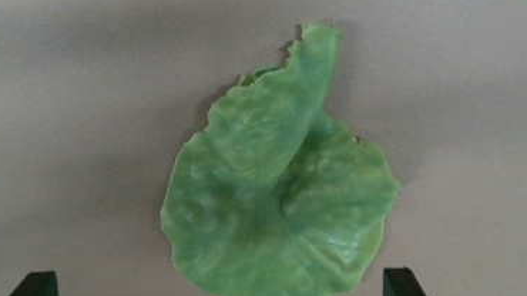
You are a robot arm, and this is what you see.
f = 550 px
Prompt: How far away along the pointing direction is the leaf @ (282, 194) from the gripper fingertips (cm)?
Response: 9.5

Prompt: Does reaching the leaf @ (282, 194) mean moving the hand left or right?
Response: right

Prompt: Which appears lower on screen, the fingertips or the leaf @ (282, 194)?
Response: the fingertips

